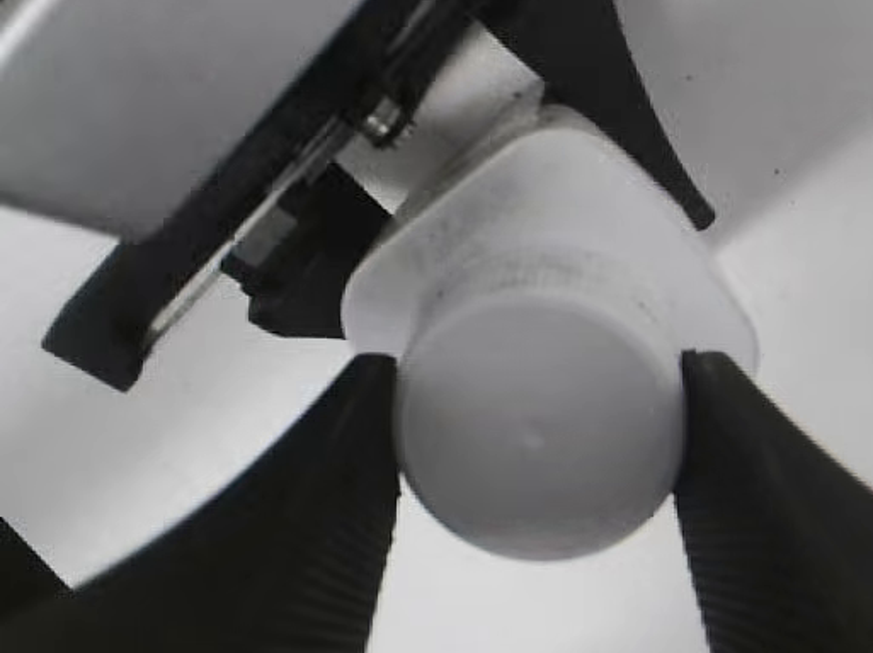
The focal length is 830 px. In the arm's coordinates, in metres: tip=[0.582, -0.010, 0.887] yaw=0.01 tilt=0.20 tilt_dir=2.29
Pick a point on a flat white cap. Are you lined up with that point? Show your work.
Flat white cap: at (536, 444)
Spot straight below the gripper: (540, 416)
Gap right in the picture: about 0.001 m
Gap up in the picture: about 0.004 m
Picture right, in the arm's axes = (cos(yaw), sin(yaw)) = (cos(0.01), sin(0.01)) = (1.000, 0.010)
Picture up, in the arm's axes = (-sin(yaw), cos(yaw)) = (-0.010, 1.000)
Move = gap right * picture right + gap up * picture up = 0.001 * (1.000, 0.010) + 0.004 * (-0.010, 1.000) = (0.001, 0.004) m
Goal = tip + move = (0.582, -0.010) + (0.001, 0.004) = (0.583, -0.006) m
Length of the move = sqrt(0.001^2 + 0.004^2) = 0.004 m
Lined up (within 0.02 m)? 0.004 < 0.02, so yes
